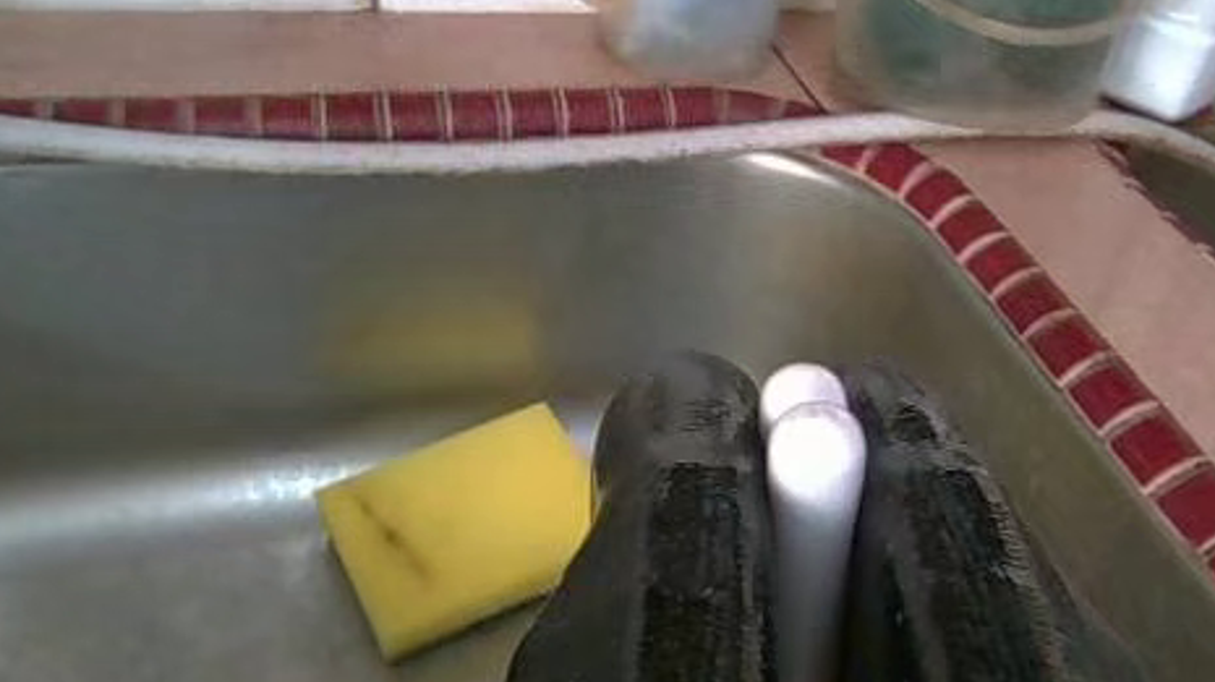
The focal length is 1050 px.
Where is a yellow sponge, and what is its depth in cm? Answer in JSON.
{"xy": [466, 529], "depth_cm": 37.4}
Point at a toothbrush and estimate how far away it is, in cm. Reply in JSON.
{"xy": [813, 440], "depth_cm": 7.8}
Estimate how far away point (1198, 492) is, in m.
0.257
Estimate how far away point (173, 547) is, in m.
0.372
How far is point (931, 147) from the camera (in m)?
0.368
